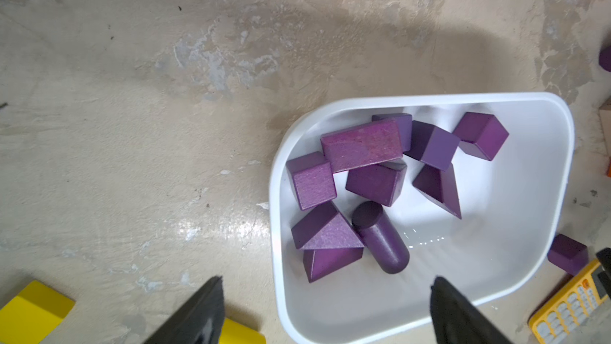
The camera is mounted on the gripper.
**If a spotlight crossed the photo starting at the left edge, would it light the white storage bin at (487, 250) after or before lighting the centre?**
after

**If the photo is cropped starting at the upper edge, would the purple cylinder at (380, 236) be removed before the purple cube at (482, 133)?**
no

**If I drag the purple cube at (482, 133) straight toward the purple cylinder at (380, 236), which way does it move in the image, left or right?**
left

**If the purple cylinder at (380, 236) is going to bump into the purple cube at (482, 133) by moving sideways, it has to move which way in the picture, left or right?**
right

